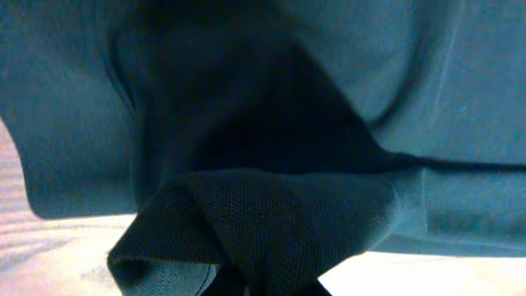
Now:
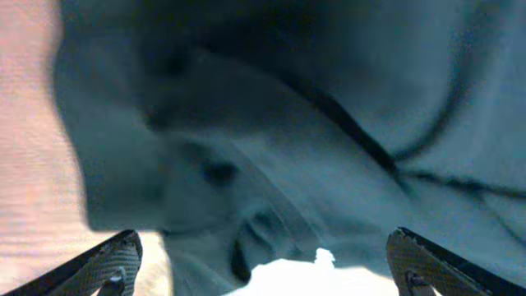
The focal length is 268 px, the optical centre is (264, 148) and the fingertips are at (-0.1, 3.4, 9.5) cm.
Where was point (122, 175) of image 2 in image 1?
[68, 154]
